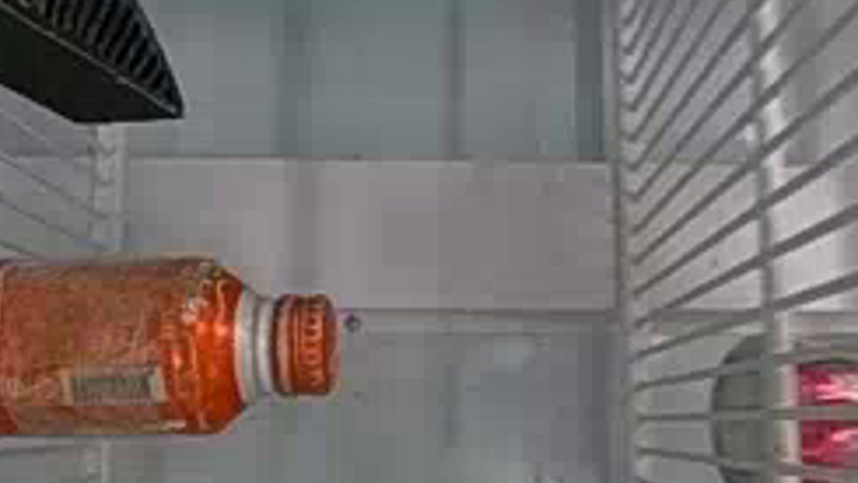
How wide is the orange cap, for grasping purposes?
Answer:
approx. 0.7 inches
How long is the orange cap?
Answer:
approx. 1.3 inches
